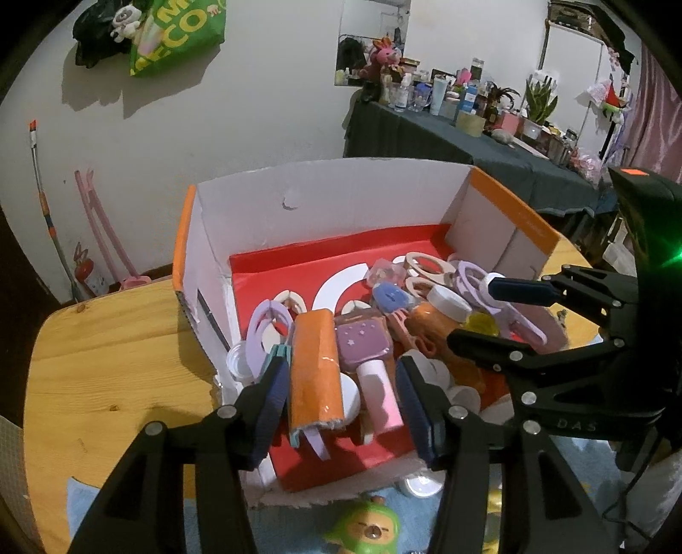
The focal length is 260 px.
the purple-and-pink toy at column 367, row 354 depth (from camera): 15.3 cm.
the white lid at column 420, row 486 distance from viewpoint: 13.5 cm.
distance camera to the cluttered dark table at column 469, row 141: 58.1 cm.
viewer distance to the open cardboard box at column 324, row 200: 22.4 cm.
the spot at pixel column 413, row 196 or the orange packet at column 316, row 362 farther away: The spot at pixel column 413, row 196.
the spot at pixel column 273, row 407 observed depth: 9.2 cm.
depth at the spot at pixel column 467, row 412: 7.1 cm.
